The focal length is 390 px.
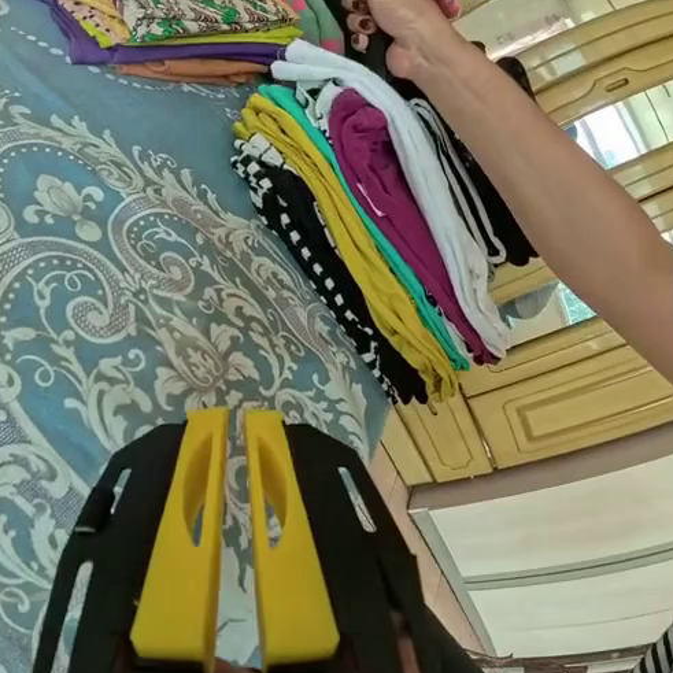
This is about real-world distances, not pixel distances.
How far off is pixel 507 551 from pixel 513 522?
294 mm

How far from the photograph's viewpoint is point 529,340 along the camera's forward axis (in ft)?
5.307

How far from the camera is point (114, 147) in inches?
13.69

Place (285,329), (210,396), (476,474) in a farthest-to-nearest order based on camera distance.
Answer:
(476,474) > (285,329) > (210,396)

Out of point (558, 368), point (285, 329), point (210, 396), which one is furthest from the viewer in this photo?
point (558, 368)

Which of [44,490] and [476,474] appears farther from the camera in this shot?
[476,474]

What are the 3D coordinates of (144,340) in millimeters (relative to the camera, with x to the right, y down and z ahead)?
(-151, -1, 282)

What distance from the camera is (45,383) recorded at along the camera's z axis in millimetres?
200

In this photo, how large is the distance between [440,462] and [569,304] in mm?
1089

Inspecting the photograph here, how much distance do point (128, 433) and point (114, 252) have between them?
161 mm

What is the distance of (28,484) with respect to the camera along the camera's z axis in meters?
0.163

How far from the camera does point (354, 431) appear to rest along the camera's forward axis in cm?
46.0

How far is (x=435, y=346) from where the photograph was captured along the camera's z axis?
53.6cm

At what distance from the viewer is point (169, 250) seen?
34.8 cm

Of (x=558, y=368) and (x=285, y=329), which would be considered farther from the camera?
(x=558, y=368)

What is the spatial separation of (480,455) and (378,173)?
6.086ft

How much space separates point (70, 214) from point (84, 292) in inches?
3.14

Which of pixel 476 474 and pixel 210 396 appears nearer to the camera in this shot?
pixel 210 396

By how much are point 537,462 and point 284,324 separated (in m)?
1.967

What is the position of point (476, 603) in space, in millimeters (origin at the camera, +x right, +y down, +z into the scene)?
(1188, 1906, 2404)

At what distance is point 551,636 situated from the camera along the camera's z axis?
7.708 feet

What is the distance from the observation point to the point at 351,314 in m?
0.556

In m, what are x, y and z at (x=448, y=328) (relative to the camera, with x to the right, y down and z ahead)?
(0.157, -0.015, 0.541)
